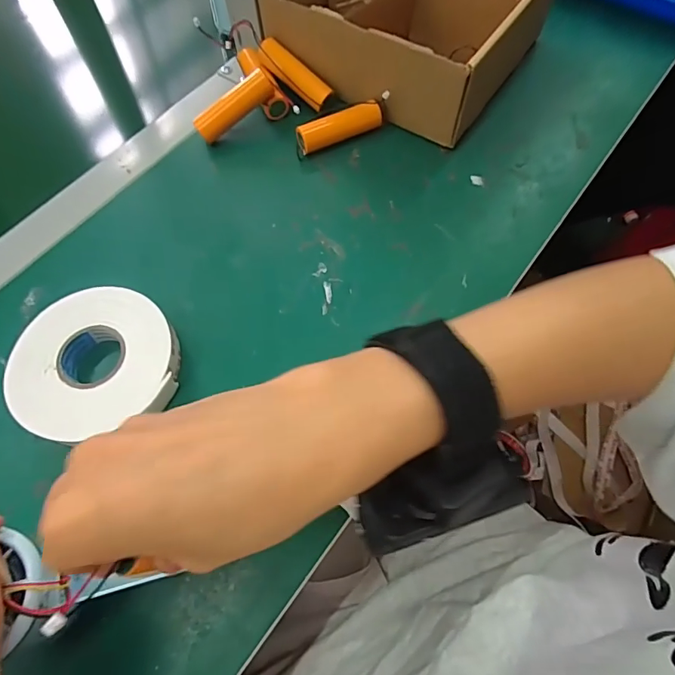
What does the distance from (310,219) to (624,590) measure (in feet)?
1.04

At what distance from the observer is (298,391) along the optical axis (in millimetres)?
150

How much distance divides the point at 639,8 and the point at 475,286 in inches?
14.91

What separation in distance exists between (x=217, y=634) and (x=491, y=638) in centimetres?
18.1

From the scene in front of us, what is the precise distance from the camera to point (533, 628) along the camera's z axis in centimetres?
28.3

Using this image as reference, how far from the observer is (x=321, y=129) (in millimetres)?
363

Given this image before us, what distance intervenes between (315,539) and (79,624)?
0.13 m

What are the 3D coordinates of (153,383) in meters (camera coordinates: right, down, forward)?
(-0.113, 0.028, 0.275)

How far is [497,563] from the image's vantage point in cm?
38.5

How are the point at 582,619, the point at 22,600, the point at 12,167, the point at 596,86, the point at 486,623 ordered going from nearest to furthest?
the point at 22,600 < the point at 582,619 < the point at 486,623 < the point at 596,86 < the point at 12,167

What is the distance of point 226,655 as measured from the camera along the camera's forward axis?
9.23 inches

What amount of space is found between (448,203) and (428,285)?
79 mm

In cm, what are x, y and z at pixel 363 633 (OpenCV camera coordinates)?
(2.2, 24.6, 37.1)

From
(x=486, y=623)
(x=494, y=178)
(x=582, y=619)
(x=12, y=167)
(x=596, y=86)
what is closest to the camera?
(x=582, y=619)

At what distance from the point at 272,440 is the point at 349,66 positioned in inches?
13.34

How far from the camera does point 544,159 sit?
37.2 cm

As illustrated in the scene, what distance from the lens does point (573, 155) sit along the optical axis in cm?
37.1

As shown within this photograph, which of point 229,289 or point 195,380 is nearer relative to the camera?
point 195,380

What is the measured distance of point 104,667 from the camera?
0.23 metres

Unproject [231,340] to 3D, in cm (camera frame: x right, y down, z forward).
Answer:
(-7.4, 0.2, 30.9)

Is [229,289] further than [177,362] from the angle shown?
Yes

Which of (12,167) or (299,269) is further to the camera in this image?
(12,167)

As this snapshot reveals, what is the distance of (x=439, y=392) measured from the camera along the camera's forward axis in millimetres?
153
